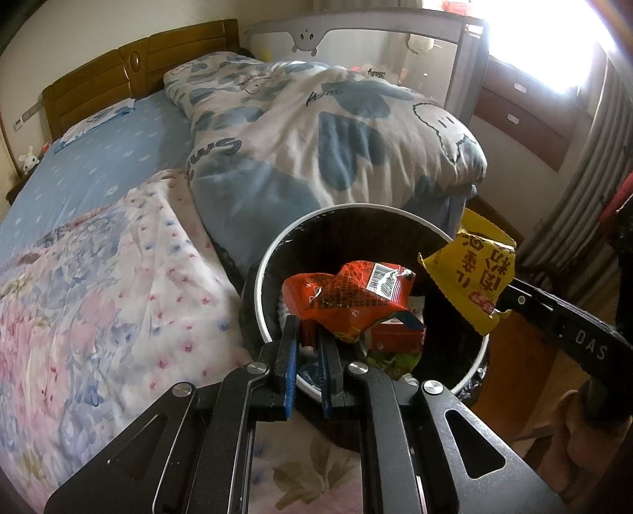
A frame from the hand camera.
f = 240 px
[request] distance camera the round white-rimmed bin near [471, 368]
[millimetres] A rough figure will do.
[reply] About 135 millimeters.
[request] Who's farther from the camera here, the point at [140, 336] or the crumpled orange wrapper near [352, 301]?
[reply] The point at [140, 336].
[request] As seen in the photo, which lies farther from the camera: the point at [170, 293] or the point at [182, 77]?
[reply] The point at [182, 77].
